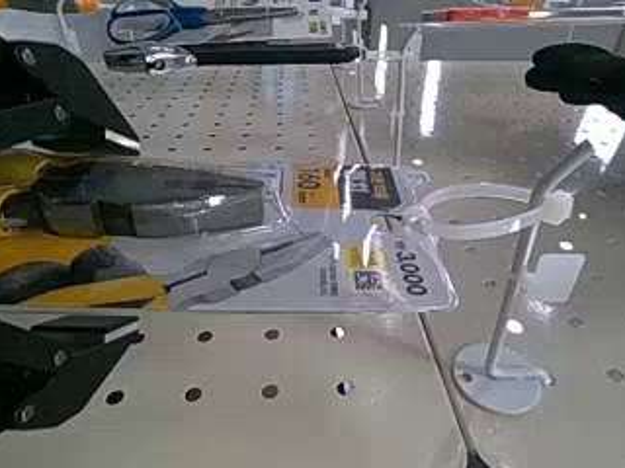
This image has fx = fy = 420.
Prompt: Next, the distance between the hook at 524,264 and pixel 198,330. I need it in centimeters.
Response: I'd say 13.3 centimetres.

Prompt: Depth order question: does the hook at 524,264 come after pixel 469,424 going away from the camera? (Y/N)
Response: N

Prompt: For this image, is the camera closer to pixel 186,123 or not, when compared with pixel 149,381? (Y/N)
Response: N

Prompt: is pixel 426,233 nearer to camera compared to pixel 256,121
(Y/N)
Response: Y

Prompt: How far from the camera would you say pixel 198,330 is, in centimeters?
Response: Approximately 18.6 centimetres.

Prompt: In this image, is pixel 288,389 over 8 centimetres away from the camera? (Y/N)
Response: Y

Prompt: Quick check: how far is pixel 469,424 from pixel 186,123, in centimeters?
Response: It's about 35.0 centimetres.

